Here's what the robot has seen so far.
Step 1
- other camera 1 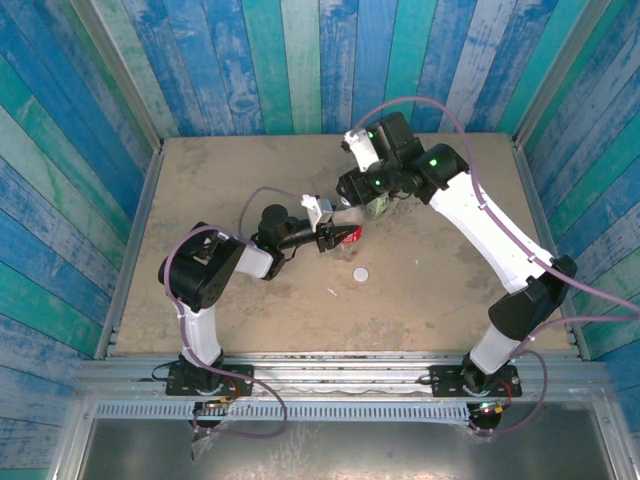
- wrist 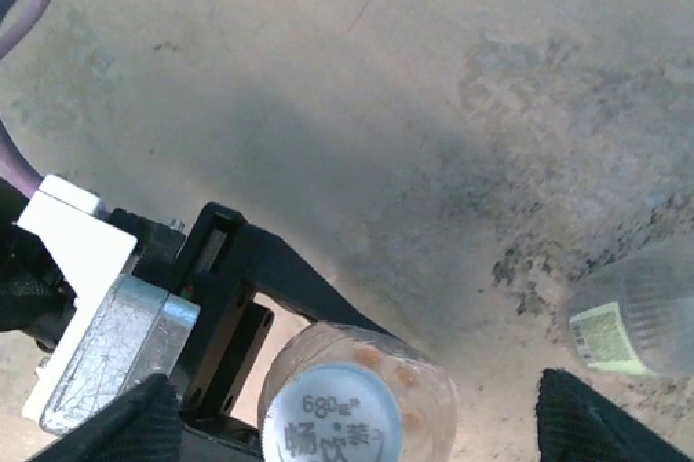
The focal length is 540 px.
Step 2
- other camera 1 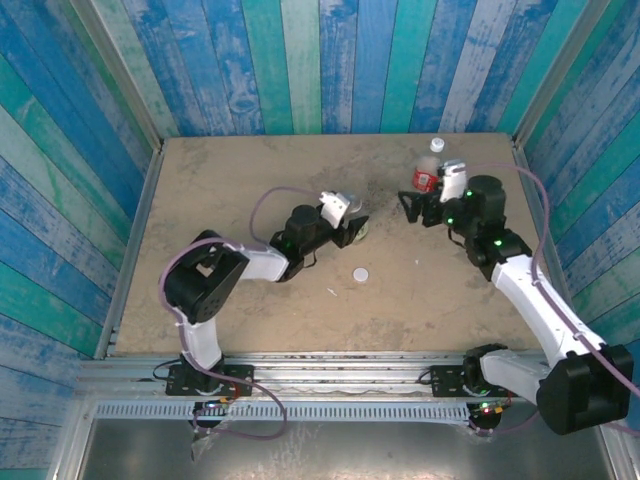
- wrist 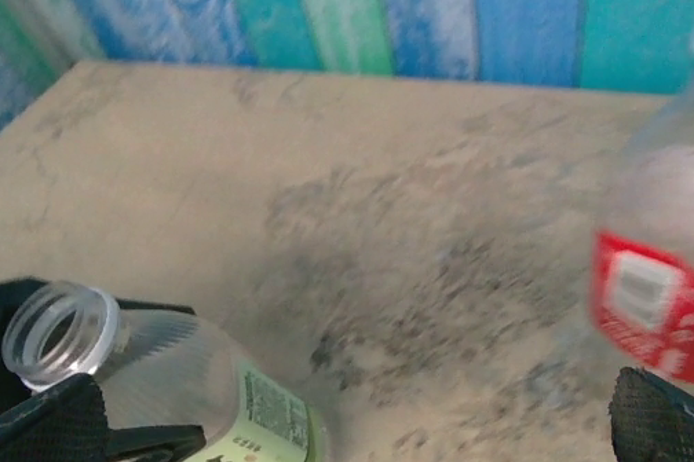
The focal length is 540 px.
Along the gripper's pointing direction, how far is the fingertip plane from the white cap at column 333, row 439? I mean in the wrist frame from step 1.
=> 0.7 centimetres
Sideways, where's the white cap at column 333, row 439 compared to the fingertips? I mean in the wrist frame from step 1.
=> 0.5 centimetres left
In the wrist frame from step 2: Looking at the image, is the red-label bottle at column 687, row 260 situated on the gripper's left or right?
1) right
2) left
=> 1
